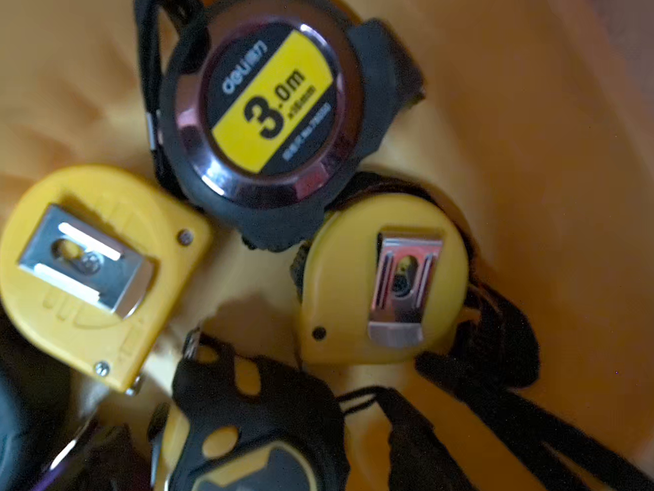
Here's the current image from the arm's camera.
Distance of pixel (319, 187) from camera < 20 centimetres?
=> Yes
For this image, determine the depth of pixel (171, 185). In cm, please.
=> 10.4 centimetres
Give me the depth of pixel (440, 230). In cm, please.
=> 11.4 centimetres
